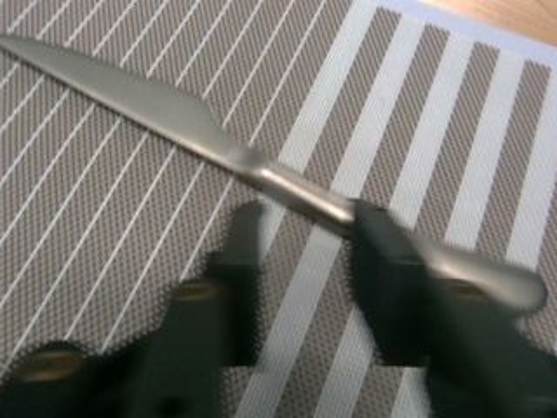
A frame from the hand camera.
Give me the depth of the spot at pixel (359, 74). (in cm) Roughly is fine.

Somewhere near 16 cm.

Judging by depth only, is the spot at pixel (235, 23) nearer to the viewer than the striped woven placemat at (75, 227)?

No.

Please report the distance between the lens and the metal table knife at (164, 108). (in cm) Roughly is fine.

15 cm.

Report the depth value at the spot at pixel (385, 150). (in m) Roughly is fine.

0.15 m, roughly.

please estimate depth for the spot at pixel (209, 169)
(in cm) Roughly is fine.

Approximately 14 cm.

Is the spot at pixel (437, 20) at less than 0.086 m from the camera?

No.

